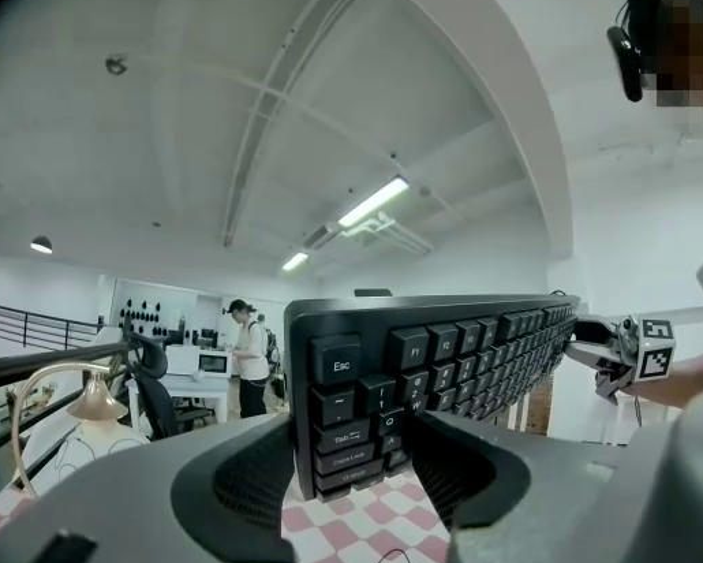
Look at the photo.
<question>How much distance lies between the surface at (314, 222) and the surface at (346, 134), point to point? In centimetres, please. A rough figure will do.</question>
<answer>239 centimetres</answer>
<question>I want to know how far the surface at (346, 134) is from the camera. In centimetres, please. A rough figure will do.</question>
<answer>199 centimetres</answer>
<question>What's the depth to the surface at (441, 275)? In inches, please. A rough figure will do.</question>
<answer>132 inches</answer>
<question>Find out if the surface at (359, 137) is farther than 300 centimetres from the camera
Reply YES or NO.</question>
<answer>NO</answer>
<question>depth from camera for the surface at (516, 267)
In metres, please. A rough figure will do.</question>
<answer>2.41 metres</answer>
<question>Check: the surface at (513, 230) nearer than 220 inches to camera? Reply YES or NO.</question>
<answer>YES</answer>
